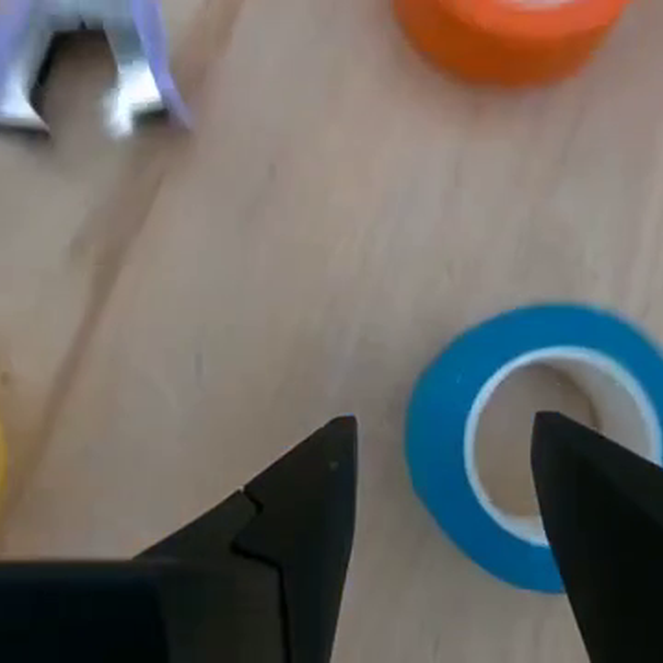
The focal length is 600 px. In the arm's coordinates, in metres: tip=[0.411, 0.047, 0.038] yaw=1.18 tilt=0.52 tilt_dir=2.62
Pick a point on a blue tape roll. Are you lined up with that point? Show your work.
Blue tape roll: at (442, 433)
Going straight down, the gripper lands at: (431, 434)
Offset right in the picture ≈ 0.002 m
Offset up in the picture ≈ 0.001 m
Picture right, in the arm's axes = (cos(yaw), sin(yaw)) = (cos(1.18), sin(1.18)) = (0.381, 0.925)
Picture up, in the arm's axes = (-sin(yaw), cos(yaw)) = (-0.925, 0.381)
Move = offset right × picture right + offset up × picture up = 0.002 × (0.381, 0.925) + 0.001 × (-0.925, 0.381) = (0.000, 0.002) m
Goal = tip + move = (0.411, 0.047) + (0.000, 0.002) = (0.411, 0.049) m
Length of the move = √(0.000² + 0.002²) = 0.002 m
Lined up (within 0.02 m)? 0.002 < 0.02, so yes
